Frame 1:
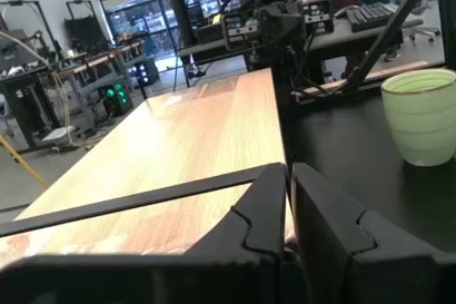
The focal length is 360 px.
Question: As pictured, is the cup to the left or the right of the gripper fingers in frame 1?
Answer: right

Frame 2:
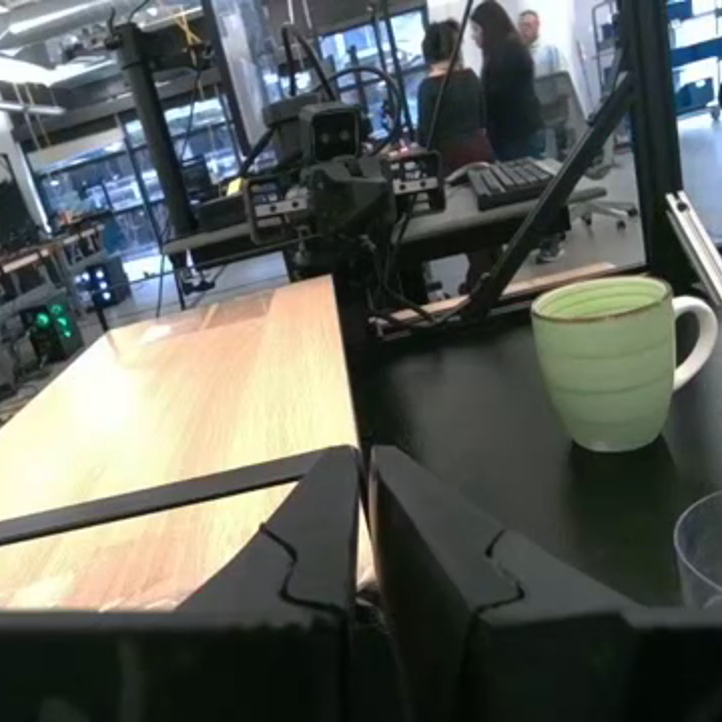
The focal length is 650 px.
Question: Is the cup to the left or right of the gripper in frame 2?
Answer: right

